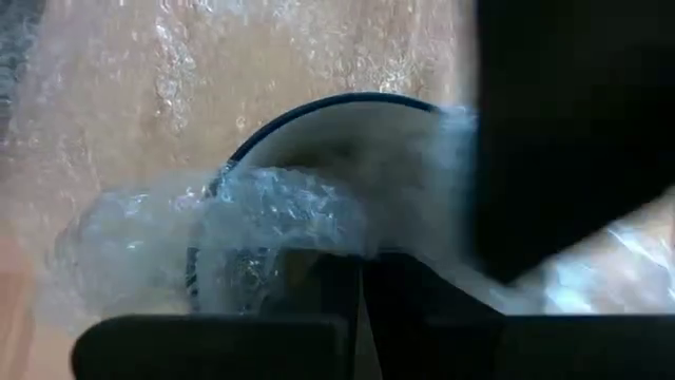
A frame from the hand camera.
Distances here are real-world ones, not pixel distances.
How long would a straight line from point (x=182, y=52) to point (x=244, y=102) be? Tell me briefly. Around 0.035 m, point to point.
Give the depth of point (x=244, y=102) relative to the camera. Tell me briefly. It's 0.155 m away.
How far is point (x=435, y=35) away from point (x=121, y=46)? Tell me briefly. It comes to 0.145 m.
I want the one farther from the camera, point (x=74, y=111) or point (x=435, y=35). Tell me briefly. Point (x=435, y=35) is the farther one.
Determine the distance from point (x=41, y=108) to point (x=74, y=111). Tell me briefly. About 0.013 m.
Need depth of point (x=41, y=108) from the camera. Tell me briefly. Maybe 0.144 m.
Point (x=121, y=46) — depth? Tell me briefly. 0.149 m or so.
